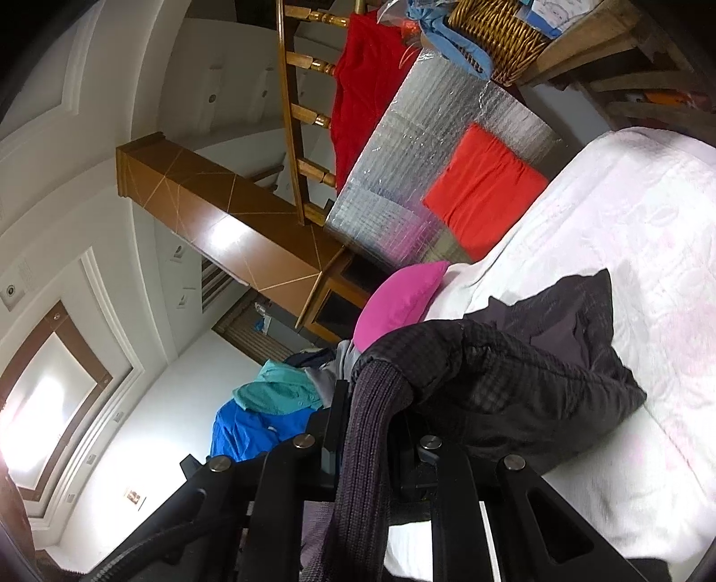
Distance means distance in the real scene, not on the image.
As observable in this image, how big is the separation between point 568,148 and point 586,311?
865 millimetres

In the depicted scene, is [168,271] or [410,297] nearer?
[410,297]

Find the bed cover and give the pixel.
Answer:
(636,215)

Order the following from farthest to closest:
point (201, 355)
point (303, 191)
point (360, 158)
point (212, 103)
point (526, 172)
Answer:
point (201, 355)
point (212, 103)
point (303, 191)
point (360, 158)
point (526, 172)

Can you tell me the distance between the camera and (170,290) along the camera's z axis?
3.038m

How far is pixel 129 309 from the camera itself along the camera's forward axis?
8.071ft

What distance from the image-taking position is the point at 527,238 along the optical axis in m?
0.587

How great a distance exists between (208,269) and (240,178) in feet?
8.949

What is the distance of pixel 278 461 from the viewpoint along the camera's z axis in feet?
0.231

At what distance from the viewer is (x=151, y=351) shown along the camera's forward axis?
319.9 centimetres

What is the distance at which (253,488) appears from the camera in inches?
2.52

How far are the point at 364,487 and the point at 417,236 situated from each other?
1.223 metres

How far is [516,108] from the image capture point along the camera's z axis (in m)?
0.654

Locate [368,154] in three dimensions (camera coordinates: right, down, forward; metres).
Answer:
(0.030, -0.647, 0.992)

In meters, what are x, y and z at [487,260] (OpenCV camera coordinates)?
(0.376, -0.160, 0.757)

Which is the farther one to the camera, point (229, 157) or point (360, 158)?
point (229, 157)

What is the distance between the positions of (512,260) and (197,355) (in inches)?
184.05

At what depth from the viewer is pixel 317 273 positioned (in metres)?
1.258
